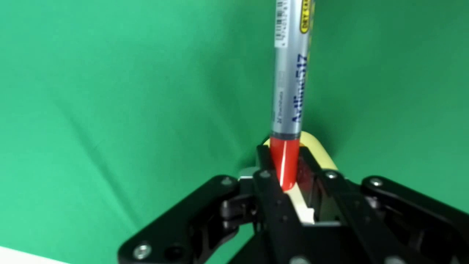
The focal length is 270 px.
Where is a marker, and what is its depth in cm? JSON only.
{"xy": [295, 10], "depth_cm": 12.3}
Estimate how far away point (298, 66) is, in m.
0.132
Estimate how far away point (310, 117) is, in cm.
32.1
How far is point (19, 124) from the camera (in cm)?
29.1
